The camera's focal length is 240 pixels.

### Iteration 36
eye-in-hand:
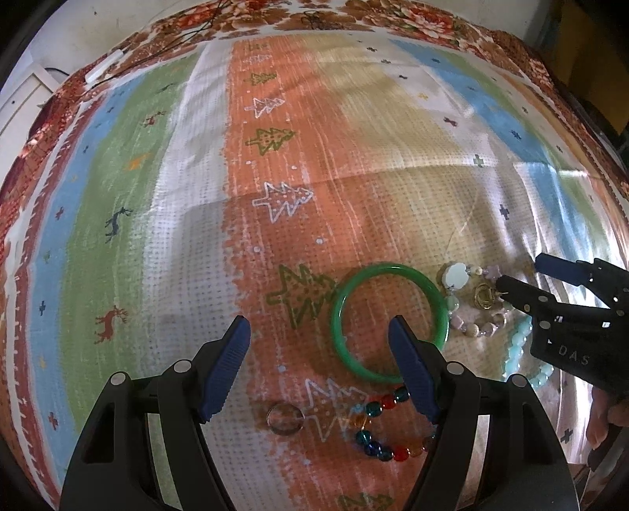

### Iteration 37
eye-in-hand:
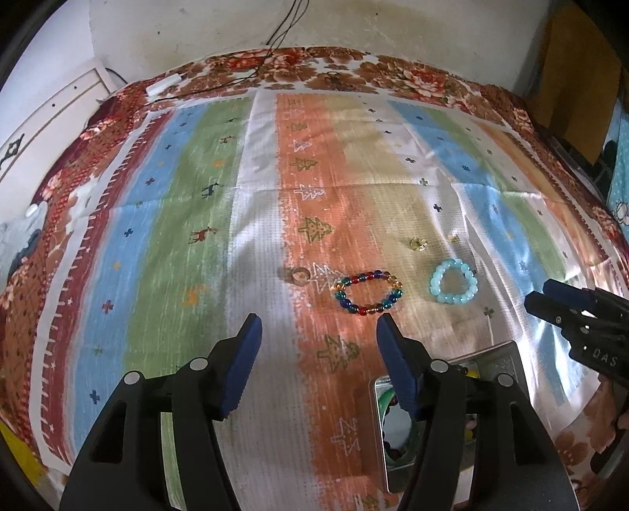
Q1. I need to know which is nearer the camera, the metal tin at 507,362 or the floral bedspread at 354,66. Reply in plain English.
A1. Comparing the metal tin at 507,362 with the floral bedspread at 354,66, the nearer to the camera is the metal tin.

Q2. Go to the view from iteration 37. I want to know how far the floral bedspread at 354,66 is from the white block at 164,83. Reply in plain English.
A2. From the floral bedspread at 354,66 to the white block at 164,83 it is 27.6 inches.

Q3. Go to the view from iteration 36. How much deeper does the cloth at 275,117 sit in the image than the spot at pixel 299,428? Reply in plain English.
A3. The extra depth of the cloth at 275,117 over the spot at pixel 299,428 is 3.6 inches.

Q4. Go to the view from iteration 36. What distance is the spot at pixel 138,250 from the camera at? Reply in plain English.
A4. The camera is separated from the spot at pixel 138,250 by 5.4 inches.

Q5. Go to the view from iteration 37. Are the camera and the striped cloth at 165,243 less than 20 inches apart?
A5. yes

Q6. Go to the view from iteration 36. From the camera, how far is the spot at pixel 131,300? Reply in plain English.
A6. The image puts the spot at pixel 131,300 at a depth of 4.9 inches.

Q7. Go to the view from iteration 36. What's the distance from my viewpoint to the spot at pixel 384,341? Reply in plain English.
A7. The z-distance from the camera to the spot at pixel 384,341 is 5.0 inches.

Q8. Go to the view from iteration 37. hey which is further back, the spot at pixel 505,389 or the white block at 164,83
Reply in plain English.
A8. Between the spot at pixel 505,389 and the white block at 164,83, the more distant from the lens is the white block at 164,83.

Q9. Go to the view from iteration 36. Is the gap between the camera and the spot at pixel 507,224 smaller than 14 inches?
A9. yes

